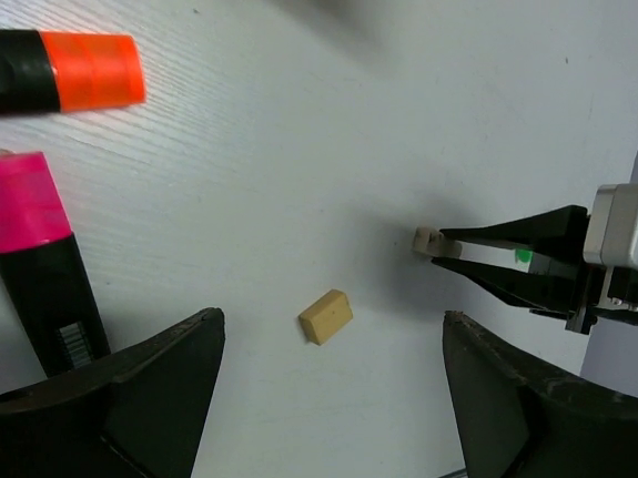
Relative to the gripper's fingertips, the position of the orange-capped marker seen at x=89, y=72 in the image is higher.
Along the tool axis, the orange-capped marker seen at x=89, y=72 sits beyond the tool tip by 7.8 centimetres.
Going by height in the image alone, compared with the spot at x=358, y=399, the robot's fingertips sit higher.
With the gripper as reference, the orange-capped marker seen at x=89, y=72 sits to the left.
